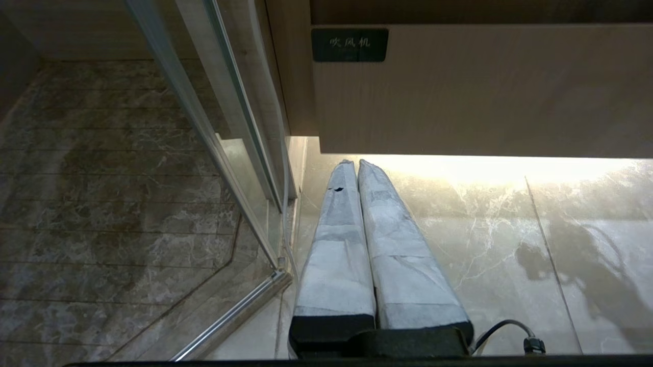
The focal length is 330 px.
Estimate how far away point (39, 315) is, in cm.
61.5
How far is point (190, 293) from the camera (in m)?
0.634
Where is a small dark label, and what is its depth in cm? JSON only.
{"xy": [341, 45], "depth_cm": 45.3}
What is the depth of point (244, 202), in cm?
41.1
